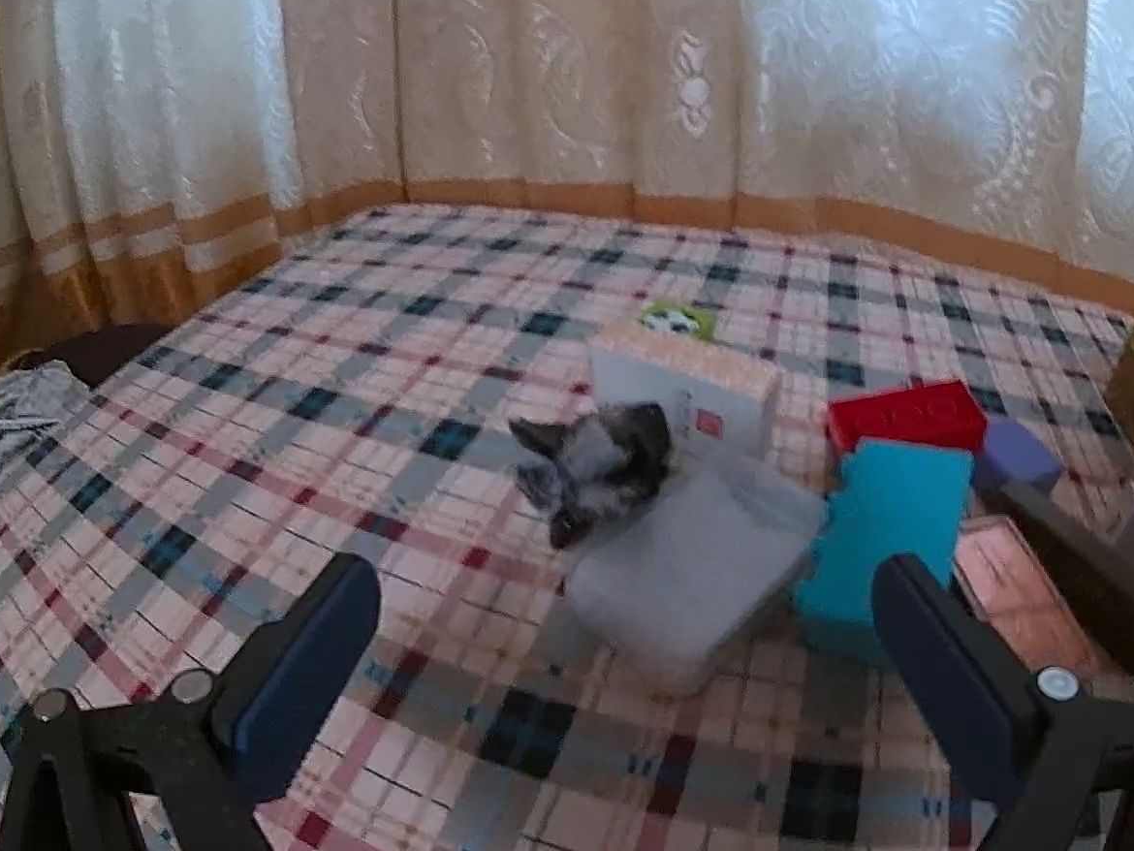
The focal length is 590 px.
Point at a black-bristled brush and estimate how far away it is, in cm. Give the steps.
Pixel: (596, 465)
Opposite edges: (587, 413), (605, 524)
Size in pixels = √((605 − 587)² + (524 − 413)²) = 112 px
Physical size ≈ 3.4 cm
Distance from the camera = focal length × physical size ÷ size in pixels = 590 × 3.4 ÷ 112 = 17.9 cm
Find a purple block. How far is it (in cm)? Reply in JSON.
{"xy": [1019, 457], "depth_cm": 21.2}
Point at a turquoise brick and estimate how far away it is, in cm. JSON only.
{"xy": [886, 529], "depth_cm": 15.5}
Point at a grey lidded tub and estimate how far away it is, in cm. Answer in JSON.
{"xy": [701, 578], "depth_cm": 16.7}
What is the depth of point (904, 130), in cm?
39.6
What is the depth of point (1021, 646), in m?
0.14
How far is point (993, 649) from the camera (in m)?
0.07
